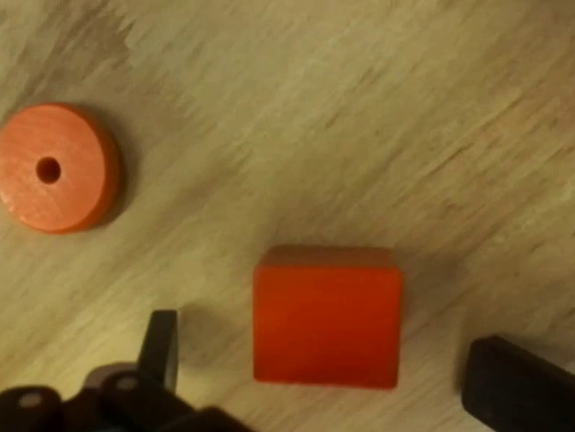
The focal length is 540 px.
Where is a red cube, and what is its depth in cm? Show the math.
Position in the image: (327, 326)
Opposite edges: (253, 313), (400, 319)
Size in the image = sqrt((400 - 253)^2 + (319 - 313)^2) = 147 px
Physical size ≈ 3.3 cm
Depth = focal length * physical size / size in the image = 540 * 3.3 / 147 = 12.1 cm
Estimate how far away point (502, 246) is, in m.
0.14
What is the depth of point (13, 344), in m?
0.18
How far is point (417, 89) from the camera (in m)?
0.14
